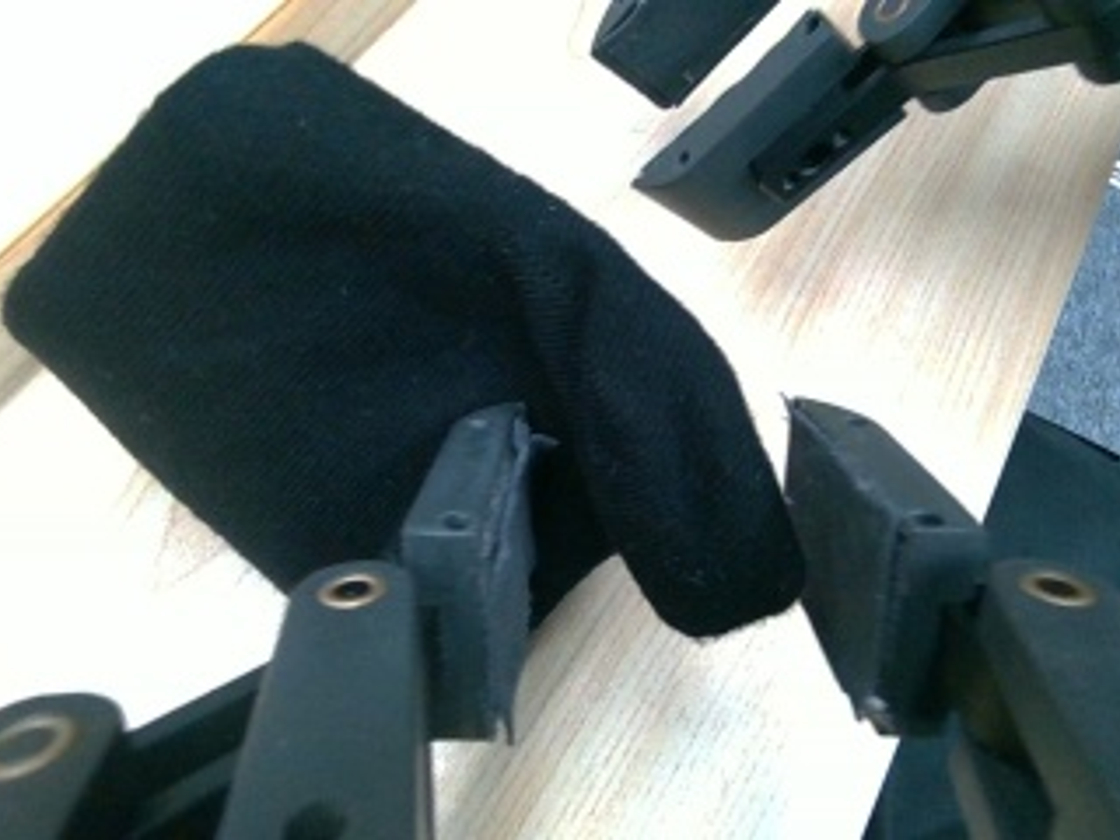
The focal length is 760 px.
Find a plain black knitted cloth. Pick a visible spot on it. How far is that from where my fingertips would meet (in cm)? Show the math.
Where the fingertips would meet: pixel (650, 463), depth ≈ 11.2 cm
Plain black knitted cloth: pixel (362, 330), depth ≈ 11.2 cm
Forward = object depth - fingertip depth = 11.2 - 11.2 = 0.0 cm
Right of the fingertips ≈ -4.2 cm
Down from the fingertips ≈ -2.0 cm
Straight-line distance = √(forward² + right² + down²) = √(0.0² + (-4.2)² + (-2.0)²) = 4.7 cm
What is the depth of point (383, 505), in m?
0.097
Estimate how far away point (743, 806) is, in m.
0.131
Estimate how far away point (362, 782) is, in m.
0.050
